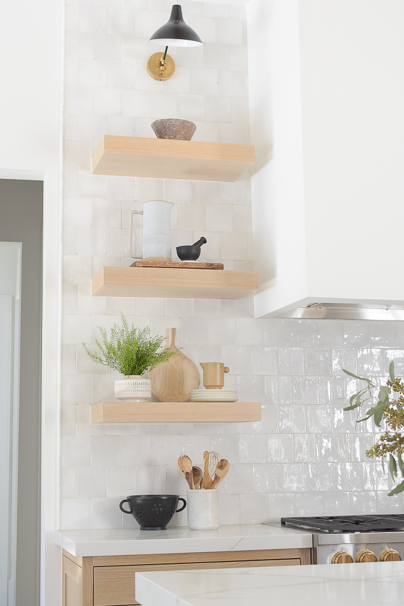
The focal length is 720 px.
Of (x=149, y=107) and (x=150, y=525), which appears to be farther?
(x=149, y=107)

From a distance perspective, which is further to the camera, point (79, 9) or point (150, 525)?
point (79, 9)

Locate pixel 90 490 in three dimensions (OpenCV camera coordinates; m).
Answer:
(-0.46, 0.78, 3.01)

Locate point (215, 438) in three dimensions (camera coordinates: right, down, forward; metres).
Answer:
(0.06, 0.60, 3.18)

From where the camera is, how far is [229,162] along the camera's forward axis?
3146 millimetres

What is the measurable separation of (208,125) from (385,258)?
1119 mm

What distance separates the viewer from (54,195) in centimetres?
325

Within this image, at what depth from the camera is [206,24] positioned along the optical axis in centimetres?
351

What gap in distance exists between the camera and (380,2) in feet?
9.98

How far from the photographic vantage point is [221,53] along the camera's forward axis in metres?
3.50

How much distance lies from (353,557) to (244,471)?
2.23 ft

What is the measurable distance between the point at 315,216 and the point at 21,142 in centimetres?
139

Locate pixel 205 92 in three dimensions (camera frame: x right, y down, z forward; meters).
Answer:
(0.02, -1.01, 3.46)

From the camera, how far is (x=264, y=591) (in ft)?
4.31

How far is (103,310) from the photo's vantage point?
125 inches

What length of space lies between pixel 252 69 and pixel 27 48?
106cm

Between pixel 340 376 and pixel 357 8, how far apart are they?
63.3 inches

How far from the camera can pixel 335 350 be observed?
3.36 metres

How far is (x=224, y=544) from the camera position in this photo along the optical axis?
2.61m

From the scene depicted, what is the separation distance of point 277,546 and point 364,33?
2.08 meters
